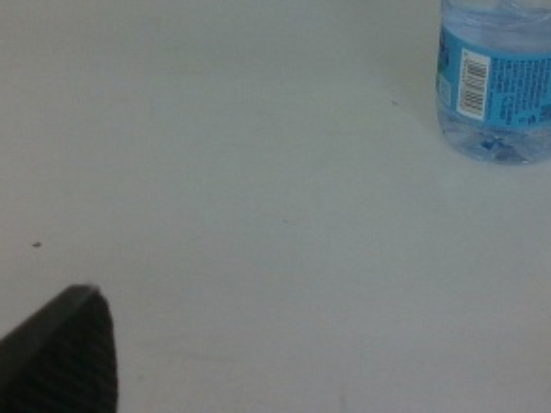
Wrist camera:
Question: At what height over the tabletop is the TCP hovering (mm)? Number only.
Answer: 141

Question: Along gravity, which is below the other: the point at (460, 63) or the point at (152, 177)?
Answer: point at (152, 177)

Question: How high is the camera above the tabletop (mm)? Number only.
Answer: 232

